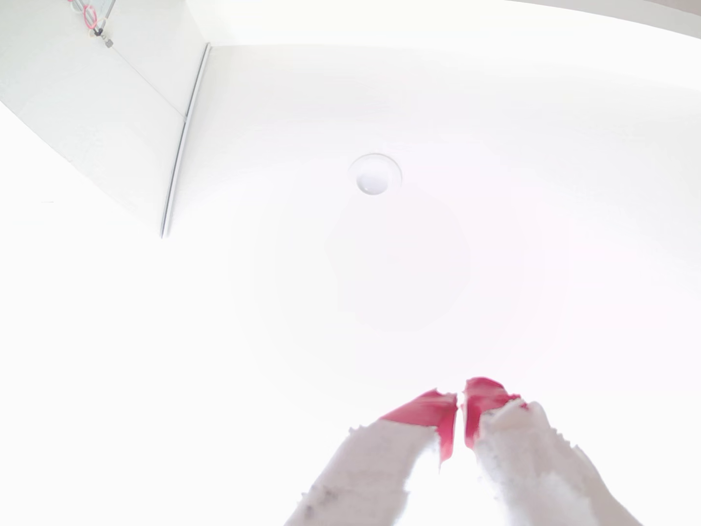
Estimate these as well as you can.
the surface at <364, 361> distance from viewpoint:
388 mm
estimated depth of the surface at <295, 367>:
391 mm
distance from camera to the surface at <573, 285>:
387 mm
